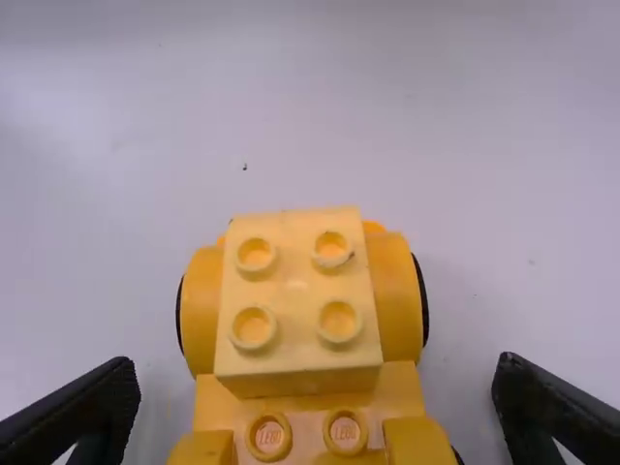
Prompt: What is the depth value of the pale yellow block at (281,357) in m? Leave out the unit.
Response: 0.070

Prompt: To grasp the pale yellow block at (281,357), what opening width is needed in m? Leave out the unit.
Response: 0.031

